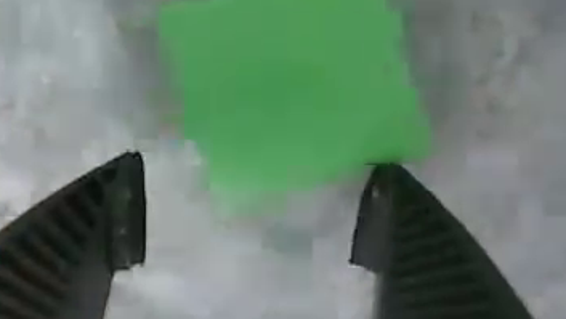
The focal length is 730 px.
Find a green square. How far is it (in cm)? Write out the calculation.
Location: (289, 71)
Opposite edges: (178, 114), (402, 46)
Span in pixels = √((402 − 178)² + (114 − 46)²) = 234 px
Physical span ≈ 3.9 cm
Distance = focal length × physical span / span in pixels = 730 × 3.9 / 234 = 12.2 cm
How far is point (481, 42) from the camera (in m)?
0.123
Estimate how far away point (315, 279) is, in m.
0.140
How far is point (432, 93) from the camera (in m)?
0.126
